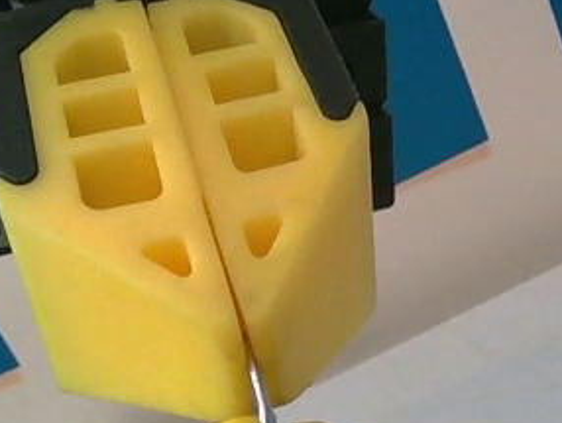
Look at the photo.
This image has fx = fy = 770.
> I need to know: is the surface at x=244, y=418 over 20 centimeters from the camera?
No.
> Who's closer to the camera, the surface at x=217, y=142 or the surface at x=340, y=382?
The surface at x=217, y=142.
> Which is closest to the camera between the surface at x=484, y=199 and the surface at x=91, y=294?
The surface at x=91, y=294.
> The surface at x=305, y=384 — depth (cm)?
Around 9.8 centimeters.
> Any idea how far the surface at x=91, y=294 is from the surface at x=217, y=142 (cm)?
Around 2.5 centimeters.
